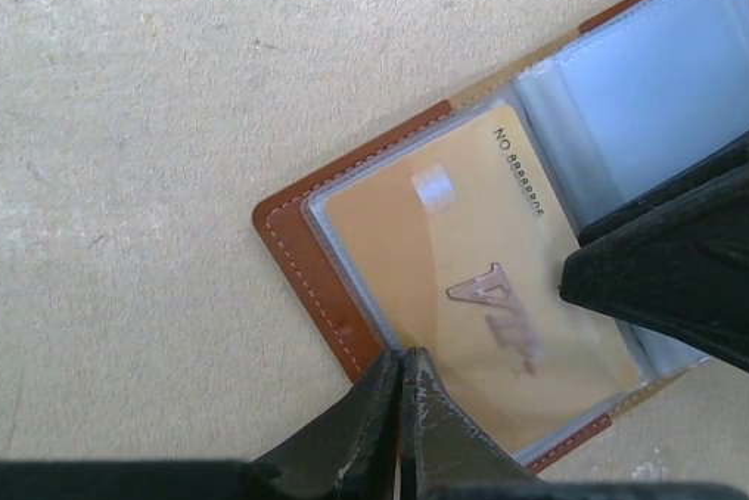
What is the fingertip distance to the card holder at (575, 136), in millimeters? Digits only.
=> 78
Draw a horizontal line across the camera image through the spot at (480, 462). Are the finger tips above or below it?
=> above
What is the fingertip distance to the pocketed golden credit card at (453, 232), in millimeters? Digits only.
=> 36
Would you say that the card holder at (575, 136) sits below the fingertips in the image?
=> no
